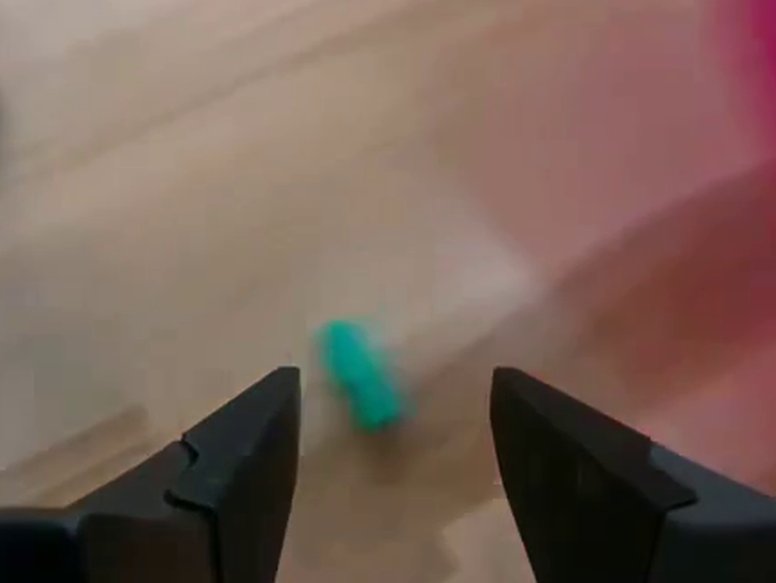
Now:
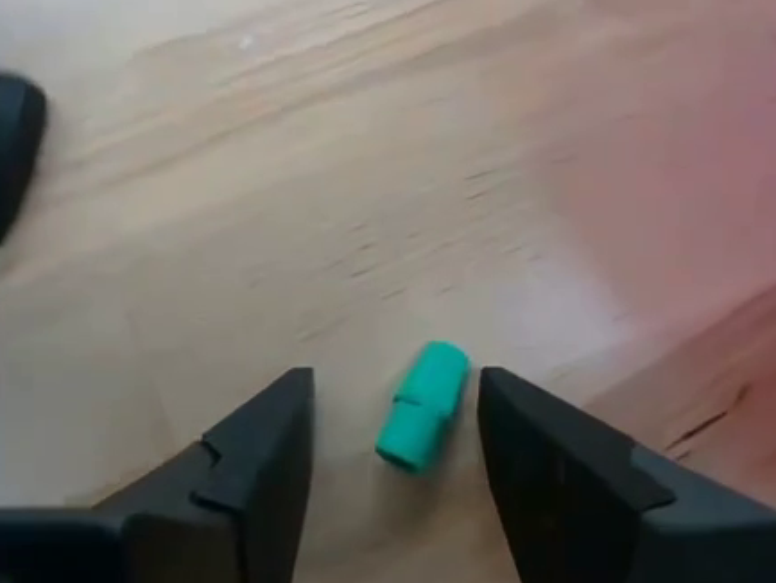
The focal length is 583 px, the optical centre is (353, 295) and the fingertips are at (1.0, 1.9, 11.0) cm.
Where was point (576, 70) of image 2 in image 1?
[452, 51]
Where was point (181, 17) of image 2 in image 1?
[107, 12]
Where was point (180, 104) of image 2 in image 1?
[111, 94]
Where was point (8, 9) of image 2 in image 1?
out of view
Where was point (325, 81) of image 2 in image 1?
[240, 68]
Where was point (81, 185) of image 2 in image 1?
[24, 174]
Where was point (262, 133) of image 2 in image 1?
[187, 117]
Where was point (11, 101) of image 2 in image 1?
out of view
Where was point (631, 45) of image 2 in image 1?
[496, 28]
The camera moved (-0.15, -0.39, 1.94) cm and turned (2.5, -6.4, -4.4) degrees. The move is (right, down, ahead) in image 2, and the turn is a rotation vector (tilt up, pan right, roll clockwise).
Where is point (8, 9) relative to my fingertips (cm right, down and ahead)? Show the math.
Same point in image 1: out of view, so can't triangulate
Estimated depth ≈ 11.4 cm
Right of the camera ≈ -6.9 cm
Down from the camera ≈ -5.7 cm
From the fingertips = (right, down, depth) − fingertips = (-6.9, -5.7, 11.4) − (1.0, 1.9, 11.0) = (-7.9, -7.6, 0.4) cm
Is that point where the fingertips would close? no
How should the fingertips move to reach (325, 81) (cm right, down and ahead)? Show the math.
Same point in image 1: (240, 68)
Lens distortion: small
Corrected for the turn = (240, 68) rotated by (-2.5, 6.4, 4.4) degrees = (324, 94)
Shift in y = 94 − 81 = 13 px
Pixels from centre = 94 − 295 = -201 px
Depth = (focal length × move down − pixels from centre × move ahead) ÷ shift = (583 × (-0.39) − (-201) × 1.94) ÷ 13 = (-227.37 − (-389.94)) ÷ 13 = 162.57 ÷ 13 = 12.5 cm
Right of the camera = (x − centre x) × depth ÷ focal length = (325 − 353) × 12.5 ÷ 583 = -0.6 cm
Down from the camera = (y − centre y) × depth ÷ focal length = (81 − 295) × 12.5 ÷ 583 = -4.6 cm
From the fingertips = (right, down, depth) − fingertips = (-0.6, -4.6, 12.5) − (1.0, 1.9, 11.0) = (-1.6, -6.5, 1.5) cm
Is that point where the fingertips would close? no
